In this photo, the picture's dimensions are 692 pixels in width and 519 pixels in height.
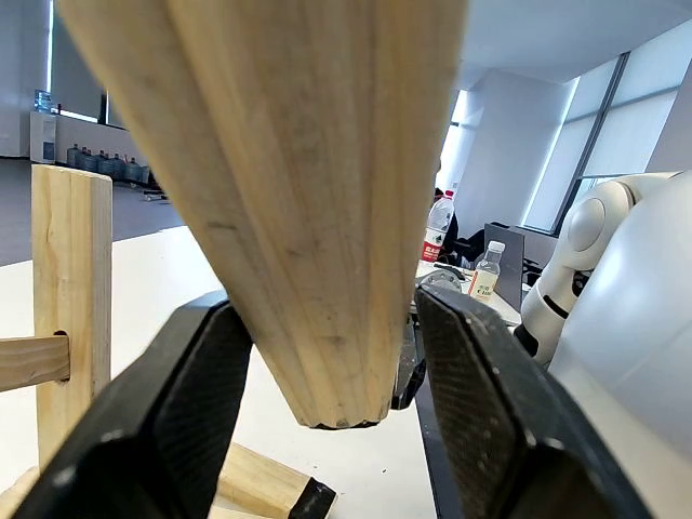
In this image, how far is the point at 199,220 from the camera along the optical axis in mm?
64

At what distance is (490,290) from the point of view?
85.6 centimetres

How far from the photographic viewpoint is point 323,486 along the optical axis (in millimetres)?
266

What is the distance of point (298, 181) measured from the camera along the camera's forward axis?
0.220 ft

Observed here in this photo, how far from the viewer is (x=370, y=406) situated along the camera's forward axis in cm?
11.3

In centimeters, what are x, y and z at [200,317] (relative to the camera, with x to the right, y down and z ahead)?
(-3.0, 0.9, 6.9)

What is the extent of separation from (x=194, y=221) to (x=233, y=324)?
2.3 cm

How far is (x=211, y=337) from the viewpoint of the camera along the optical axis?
2.62 inches

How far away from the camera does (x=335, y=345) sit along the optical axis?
9.2cm

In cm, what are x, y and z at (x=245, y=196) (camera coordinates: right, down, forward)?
(-1.9, -1.6, 6.4)

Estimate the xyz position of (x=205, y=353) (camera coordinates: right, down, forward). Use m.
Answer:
(-0.028, 0.015, 0.065)

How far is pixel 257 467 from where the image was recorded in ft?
0.857

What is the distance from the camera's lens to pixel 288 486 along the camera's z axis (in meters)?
0.253

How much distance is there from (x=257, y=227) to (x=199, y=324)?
0.077ft

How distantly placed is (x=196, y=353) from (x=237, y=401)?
19 mm

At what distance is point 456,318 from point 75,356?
19.6 centimetres
